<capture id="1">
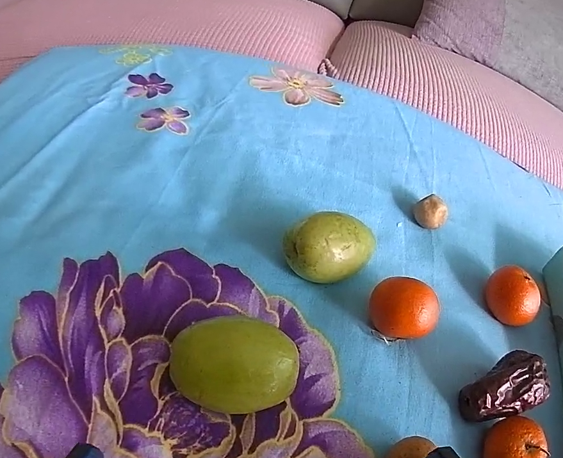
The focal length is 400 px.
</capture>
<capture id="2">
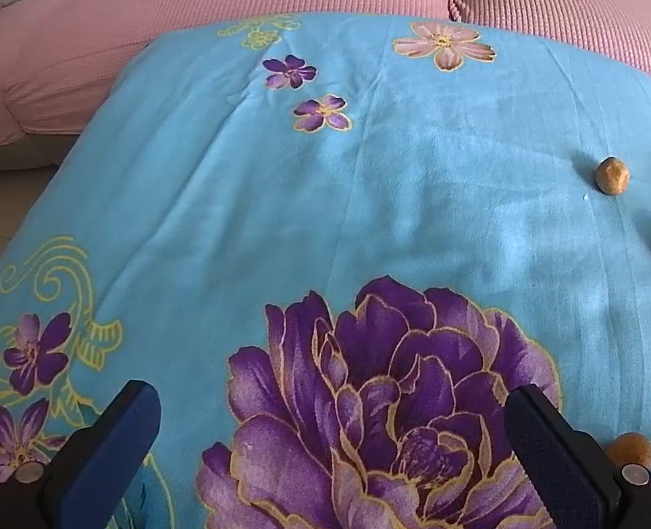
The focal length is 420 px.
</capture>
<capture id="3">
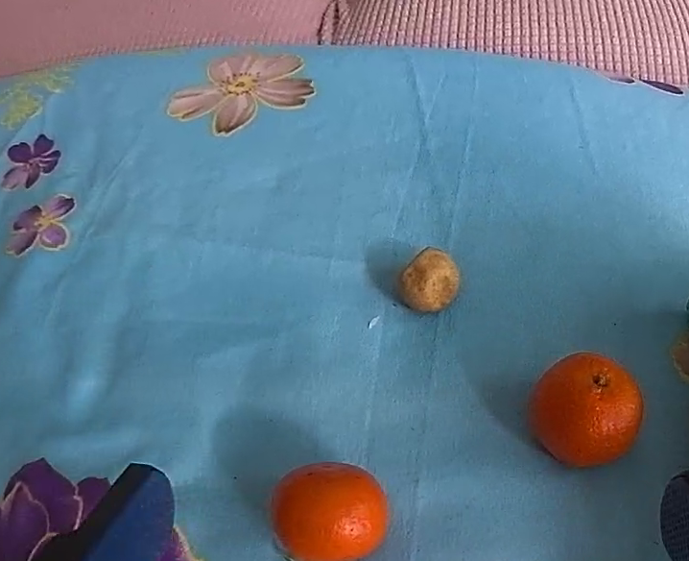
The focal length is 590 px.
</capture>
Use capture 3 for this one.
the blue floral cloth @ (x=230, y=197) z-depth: 0.28 m
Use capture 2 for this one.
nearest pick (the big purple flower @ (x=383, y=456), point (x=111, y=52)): The big purple flower @ (x=383, y=456)
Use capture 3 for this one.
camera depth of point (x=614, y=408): 0.17 m
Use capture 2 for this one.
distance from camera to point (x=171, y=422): 0.17 m
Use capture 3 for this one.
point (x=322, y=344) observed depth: 0.23 m
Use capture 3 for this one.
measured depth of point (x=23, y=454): 0.20 m
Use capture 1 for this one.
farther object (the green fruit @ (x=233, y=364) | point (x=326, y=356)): Point (x=326, y=356)
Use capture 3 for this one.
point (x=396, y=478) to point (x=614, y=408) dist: 0.08 m
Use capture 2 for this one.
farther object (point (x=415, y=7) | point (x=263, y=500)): Point (x=415, y=7)
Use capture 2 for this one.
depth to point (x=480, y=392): 0.17 m
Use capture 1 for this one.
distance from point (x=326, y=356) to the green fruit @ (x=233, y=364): 0.06 m
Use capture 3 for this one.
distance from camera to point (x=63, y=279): 0.26 m
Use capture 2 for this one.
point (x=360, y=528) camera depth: 0.15 m
